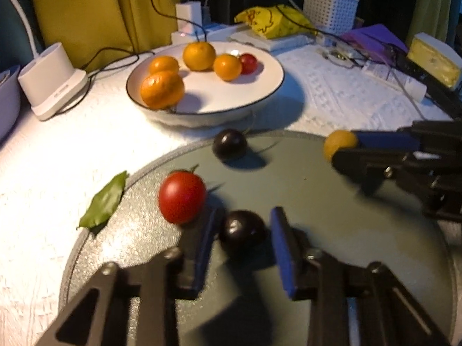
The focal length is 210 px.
1. If this photo were cut into a left photo and a right photo, which one, right or left, would the green leaf mostly fit into?
left
2. With y measured downward from the top of the image, whose center has the higher y number, the dark cherry at (230, 144) or the red tomato at (181, 197)?
the red tomato
3. If you kept only the pixel columns with index above width / 2, would the green leaf still be visible?
no
4. In the picture, if the dark cherry at (230, 144) slid a little to the left, would the sideways gap between the dark cherry at (230, 144) and the small orange fruit at (339, 143) widen?
yes
5. To push the dark cherry at (230, 144) toward the small orange fruit at (339, 143), should I put my hand on the left or right side of the dark cherry at (230, 144), as seen from the camera?
left
